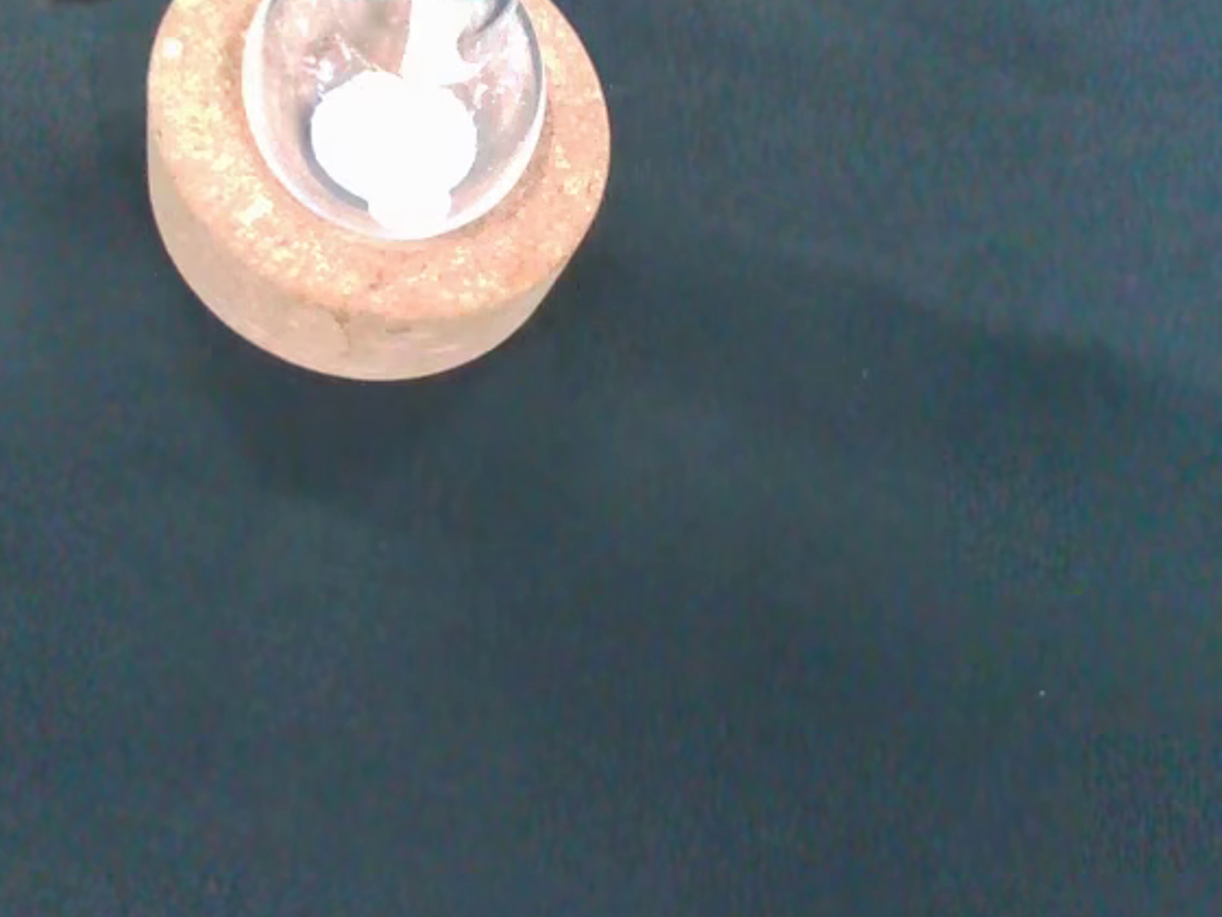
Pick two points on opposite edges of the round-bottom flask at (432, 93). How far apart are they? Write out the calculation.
Actual span ≈ 5.0 cm
Edges: (251, 30), (539, 131)
Span in pixels = √((539 − 251)² + (131 − 30)²) = 305 px
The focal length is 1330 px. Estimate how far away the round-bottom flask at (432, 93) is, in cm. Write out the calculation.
Distance = focal length × actual span / span in pixels = 1330 × 5.0 / 305 = 21.8 cm
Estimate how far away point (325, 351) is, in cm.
22.9
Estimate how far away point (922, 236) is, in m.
0.287
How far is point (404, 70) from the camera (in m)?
0.204
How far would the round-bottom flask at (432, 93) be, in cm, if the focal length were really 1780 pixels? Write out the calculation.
Distance = focal length × actual span / span in pixels = 1780 × 5.0 / 305 = 29.2 cm
